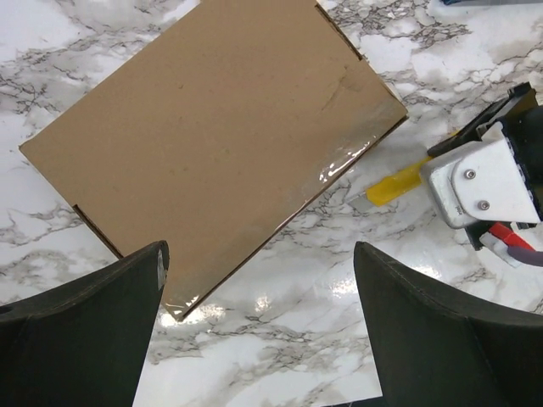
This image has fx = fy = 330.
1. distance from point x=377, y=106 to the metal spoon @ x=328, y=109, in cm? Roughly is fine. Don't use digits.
not in this picture
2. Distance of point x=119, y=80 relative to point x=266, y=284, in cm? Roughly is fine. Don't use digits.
twenty-two centimetres
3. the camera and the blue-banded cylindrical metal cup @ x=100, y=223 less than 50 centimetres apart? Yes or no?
blue-banded cylindrical metal cup not found
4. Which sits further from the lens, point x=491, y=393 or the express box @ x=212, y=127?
the express box @ x=212, y=127
